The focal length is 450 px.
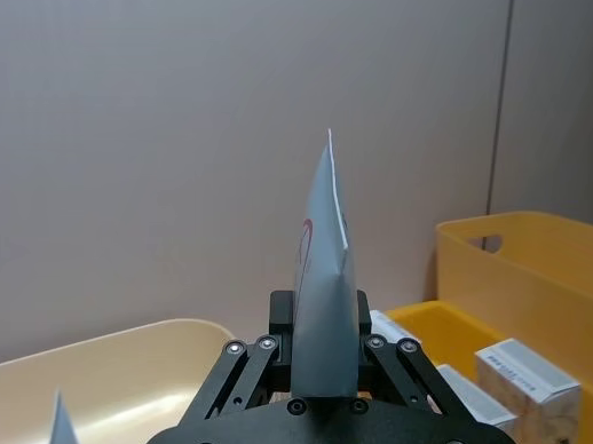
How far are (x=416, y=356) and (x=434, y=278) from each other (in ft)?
1.637

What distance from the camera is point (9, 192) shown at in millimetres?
345

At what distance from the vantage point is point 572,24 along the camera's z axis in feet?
2.102

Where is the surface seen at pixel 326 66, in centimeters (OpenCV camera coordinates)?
(3.1, -15.8, 45.6)

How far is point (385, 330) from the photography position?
0.360 metres

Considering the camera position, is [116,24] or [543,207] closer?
[116,24]

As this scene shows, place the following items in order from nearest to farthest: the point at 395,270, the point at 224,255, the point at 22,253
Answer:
the point at 22,253, the point at 224,255, the point at 395,270

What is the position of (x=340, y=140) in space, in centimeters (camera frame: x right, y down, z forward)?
(4.8, -8.9, 48.8)

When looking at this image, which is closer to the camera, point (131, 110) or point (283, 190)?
point (131, 110)

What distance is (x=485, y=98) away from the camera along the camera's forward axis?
1.942 feet

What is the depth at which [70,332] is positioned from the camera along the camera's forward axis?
397 mm

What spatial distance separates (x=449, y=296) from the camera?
0.570 meters

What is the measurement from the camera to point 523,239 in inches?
25.87

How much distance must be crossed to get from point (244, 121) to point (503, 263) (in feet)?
0.998

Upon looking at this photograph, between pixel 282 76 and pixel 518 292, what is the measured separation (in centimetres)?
32.5

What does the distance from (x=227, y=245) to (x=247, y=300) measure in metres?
0.069

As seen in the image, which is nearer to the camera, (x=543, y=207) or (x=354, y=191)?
(x=354, y=191)

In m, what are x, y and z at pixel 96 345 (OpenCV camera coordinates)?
(-0.173, 0.107, 0.391)

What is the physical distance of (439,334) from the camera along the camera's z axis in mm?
476

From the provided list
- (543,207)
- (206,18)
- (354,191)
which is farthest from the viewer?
(543,207)

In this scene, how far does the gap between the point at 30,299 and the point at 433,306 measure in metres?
0.378

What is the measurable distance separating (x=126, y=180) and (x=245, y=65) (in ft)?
0.486

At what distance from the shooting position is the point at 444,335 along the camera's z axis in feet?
1.546
